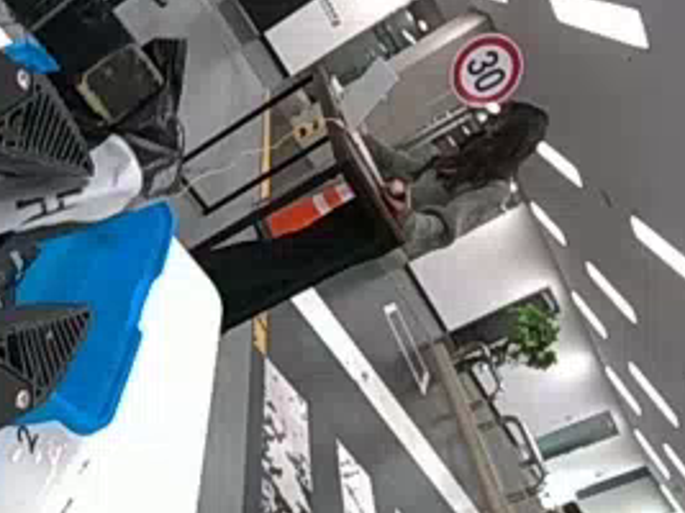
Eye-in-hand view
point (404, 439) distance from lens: 4.30 m
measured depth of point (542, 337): 7.01 m
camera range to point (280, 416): 2.62 m
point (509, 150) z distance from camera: 2.06 m
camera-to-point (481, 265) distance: 7.14 m
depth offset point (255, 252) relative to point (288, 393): -0.82 m
